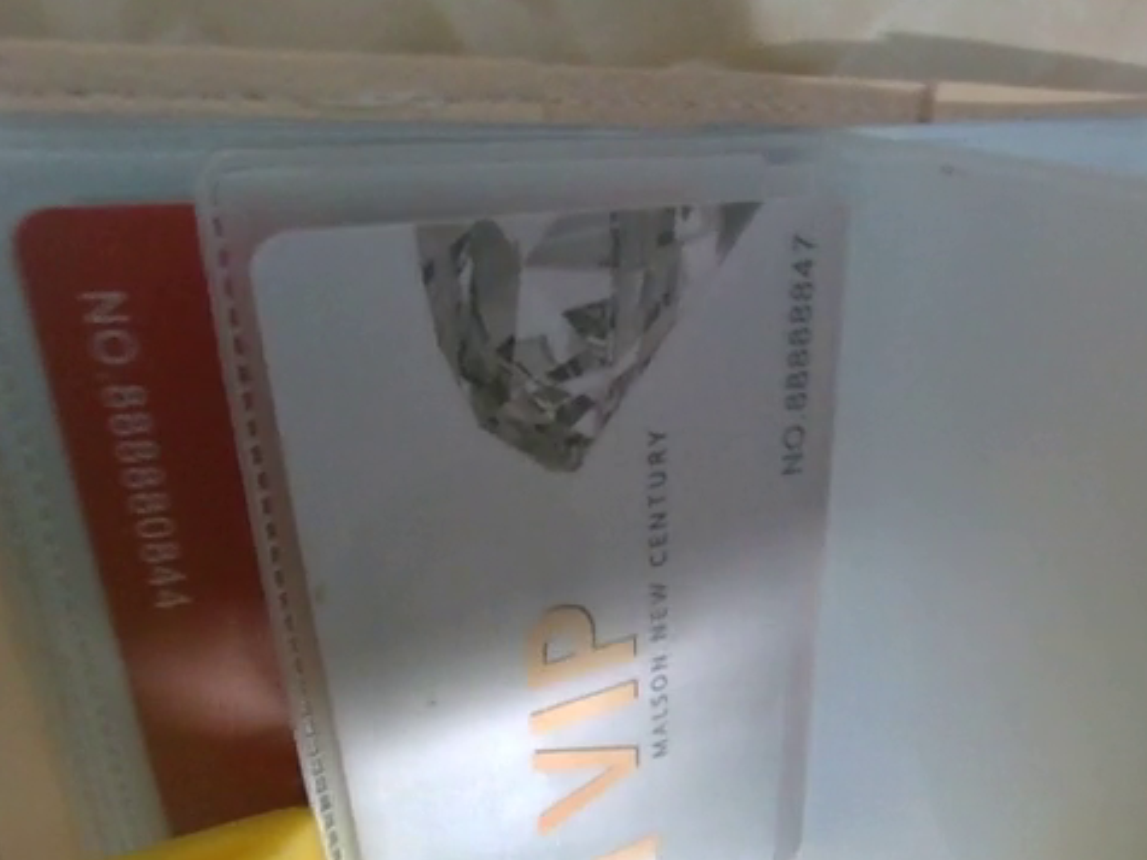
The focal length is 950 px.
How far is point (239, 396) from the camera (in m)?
0.079
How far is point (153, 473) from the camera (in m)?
0.079
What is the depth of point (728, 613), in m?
0.112
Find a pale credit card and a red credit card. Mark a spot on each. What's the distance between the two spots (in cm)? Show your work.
Pale credit card: at (553, 581), depth ≈ 9.7 cm
Red credit card: at (107, 509), depth ≈ 7.8 cm
Difference in the image plane ≈ 3.5 cm
Depth difference = 9.7 - 7.8 = 1.9 cm
Straight-line distance = √(difference in the image plane² + depth difference²) = √(3.5² + 1.9²) = 4.0 cm
